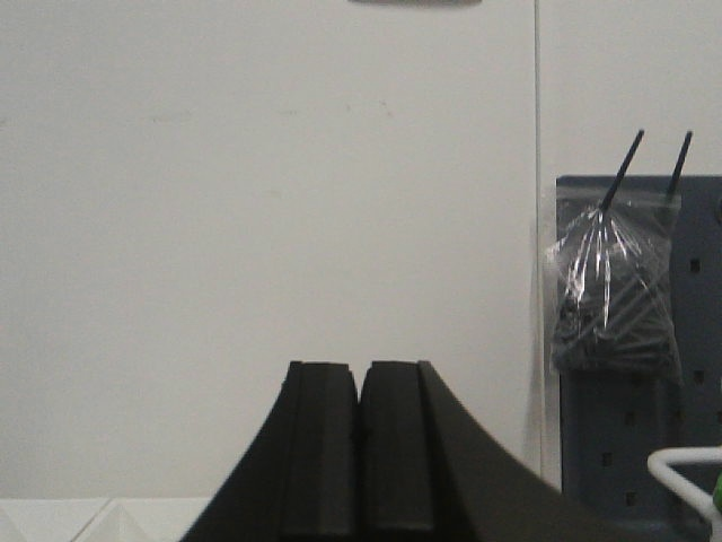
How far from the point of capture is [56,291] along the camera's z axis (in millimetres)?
816

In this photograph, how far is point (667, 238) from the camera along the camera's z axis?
2.663ft

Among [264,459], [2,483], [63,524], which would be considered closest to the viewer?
[264,459]

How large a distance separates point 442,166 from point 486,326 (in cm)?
25.2

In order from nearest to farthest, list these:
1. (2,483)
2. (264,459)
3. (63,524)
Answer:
1. (264,459)
2. (63,524)
3. (2,483)

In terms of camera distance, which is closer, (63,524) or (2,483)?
(63,524)

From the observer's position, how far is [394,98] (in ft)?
2.776

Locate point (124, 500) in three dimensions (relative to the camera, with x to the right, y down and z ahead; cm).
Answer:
(-31.4, 33.0, 75.0)

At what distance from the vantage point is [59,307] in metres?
0.816

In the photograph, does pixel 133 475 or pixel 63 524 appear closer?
pixel 63 524

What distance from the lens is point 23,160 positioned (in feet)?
2.690

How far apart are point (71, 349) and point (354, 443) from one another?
847mm

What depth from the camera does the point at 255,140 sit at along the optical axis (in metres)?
0.836

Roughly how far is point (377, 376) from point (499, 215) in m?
0.778

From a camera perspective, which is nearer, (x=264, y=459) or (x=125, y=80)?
(x=264, y=459)

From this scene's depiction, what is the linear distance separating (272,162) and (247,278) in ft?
0.584

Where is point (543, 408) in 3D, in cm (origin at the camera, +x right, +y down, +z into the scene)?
(27.2, 23.1, 83.6)

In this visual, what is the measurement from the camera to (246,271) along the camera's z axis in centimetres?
82.9

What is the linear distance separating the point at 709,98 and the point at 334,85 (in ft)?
1.875

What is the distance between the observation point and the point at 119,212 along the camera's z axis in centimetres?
82.4

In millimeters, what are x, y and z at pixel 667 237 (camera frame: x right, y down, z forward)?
(442, -23, 812)

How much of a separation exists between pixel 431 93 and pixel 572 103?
0.214 m

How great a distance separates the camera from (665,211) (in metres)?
0.815
